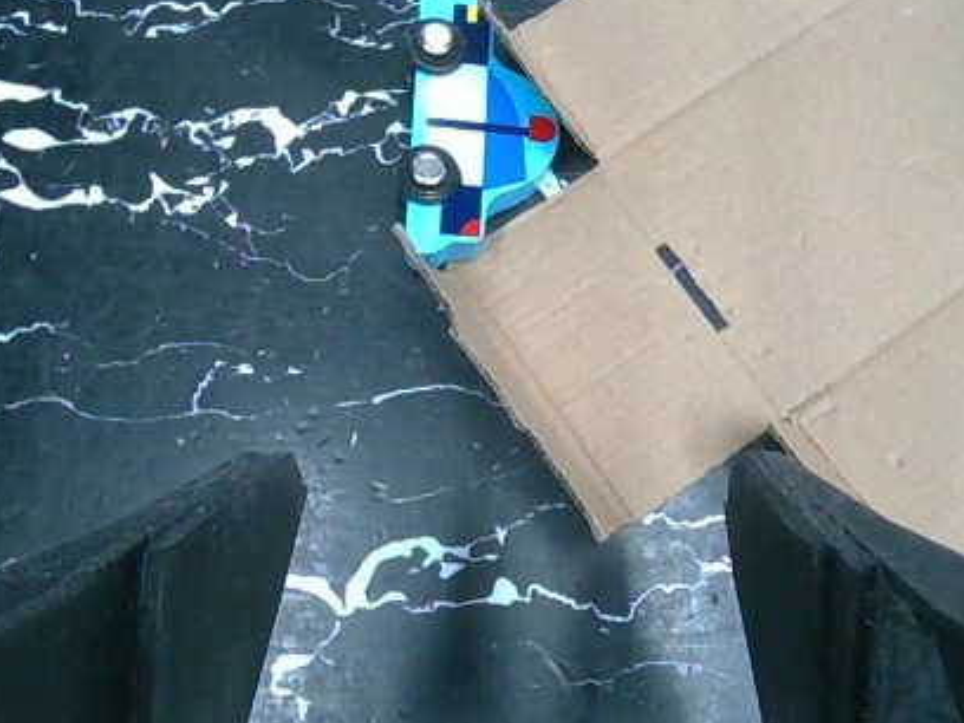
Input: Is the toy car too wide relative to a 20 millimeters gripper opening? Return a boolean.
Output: true
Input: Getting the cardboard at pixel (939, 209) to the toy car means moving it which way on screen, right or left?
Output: left
